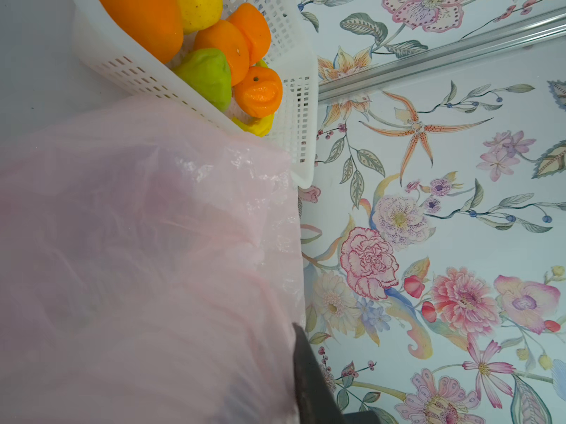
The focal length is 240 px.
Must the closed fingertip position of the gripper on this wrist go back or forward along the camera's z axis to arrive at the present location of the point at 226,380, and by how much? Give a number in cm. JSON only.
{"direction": "back", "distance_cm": 1.9}

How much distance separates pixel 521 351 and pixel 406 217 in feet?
0.95

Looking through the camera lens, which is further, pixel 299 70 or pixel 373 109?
pixel 373 109

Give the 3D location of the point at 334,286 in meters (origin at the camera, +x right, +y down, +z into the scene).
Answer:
(0.129, 0.178, 0.612)

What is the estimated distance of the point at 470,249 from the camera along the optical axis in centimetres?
48.6

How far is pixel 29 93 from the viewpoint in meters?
0.18

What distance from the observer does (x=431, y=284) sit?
0.51 metres

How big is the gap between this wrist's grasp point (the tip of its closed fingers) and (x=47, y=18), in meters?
0.29

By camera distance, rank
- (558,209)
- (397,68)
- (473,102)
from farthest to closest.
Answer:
(397,68) > (473,102) > (558,209)

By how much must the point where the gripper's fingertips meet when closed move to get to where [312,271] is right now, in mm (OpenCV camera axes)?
(81, 101, 546)

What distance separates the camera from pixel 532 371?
1.419 feet

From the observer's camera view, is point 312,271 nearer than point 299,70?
No

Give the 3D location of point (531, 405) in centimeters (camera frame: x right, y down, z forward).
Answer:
(43.4, 31.7, 43.0)

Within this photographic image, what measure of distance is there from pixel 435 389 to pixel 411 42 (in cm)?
67.8

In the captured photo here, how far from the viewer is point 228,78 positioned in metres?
0.27

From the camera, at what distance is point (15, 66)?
17.2 cm

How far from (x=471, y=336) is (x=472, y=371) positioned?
6.3cm

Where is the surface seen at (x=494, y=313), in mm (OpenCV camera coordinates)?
(401, 180, 463)

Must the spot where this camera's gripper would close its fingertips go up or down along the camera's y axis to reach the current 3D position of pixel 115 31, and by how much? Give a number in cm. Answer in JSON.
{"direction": "up", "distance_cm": 14.9}

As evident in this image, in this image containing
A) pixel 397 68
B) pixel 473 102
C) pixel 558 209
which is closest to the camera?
pixel 558 209

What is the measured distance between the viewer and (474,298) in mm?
479

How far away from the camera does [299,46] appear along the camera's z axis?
424mm

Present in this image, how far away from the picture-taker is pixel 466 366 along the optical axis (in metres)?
0.48

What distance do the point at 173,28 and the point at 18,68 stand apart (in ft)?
0.40

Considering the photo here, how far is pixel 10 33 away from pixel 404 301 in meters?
0.67

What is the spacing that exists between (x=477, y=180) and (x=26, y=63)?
2.206 feet

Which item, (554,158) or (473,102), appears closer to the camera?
(554,158)
